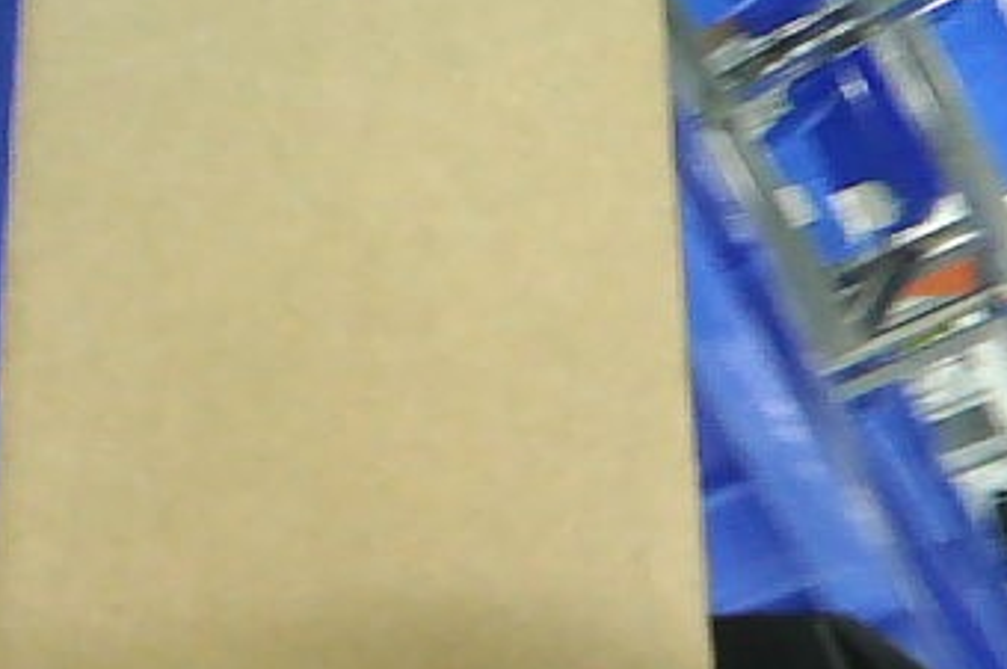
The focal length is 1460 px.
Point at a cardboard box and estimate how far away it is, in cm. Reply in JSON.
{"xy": [342, 338], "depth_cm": 9.7}
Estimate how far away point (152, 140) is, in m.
0.10
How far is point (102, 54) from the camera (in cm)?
10.1
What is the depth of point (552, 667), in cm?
9.3
